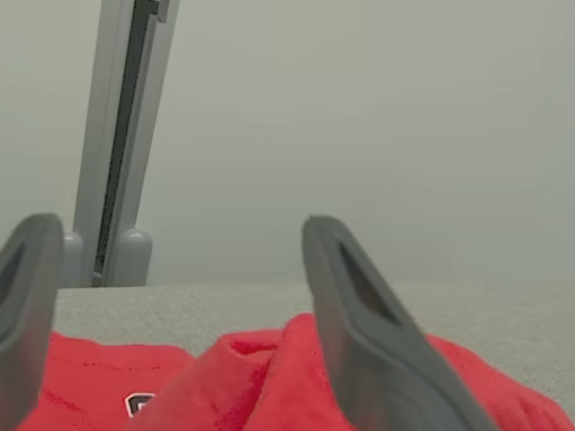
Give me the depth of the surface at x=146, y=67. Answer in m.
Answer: It's roughly 0.597 m from the lens.
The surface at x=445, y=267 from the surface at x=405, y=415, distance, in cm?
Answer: Close to 85.9 cm.
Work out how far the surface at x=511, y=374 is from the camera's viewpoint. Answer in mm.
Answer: 398 mm from the camera.
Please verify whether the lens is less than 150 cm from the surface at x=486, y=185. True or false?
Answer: True
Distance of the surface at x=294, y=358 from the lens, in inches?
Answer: Roughly 7.7 in from the viewpoint.
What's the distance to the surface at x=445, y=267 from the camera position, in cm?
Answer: About 90.8 cm.
